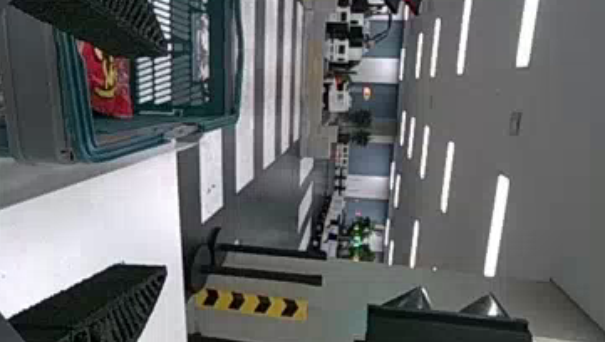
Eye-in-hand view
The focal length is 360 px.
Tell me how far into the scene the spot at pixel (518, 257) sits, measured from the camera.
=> The depth is 350.0 centimetres.
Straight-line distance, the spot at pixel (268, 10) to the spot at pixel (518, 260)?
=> ~361.2 centimetres
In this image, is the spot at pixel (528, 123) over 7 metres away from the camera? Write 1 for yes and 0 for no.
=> 0
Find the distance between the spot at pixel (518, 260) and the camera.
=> Its depth is about 349.6 centimetres.
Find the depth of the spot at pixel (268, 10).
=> I'd say 393.4 centimetres.
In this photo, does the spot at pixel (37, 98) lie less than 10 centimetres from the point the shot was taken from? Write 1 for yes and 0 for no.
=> 0
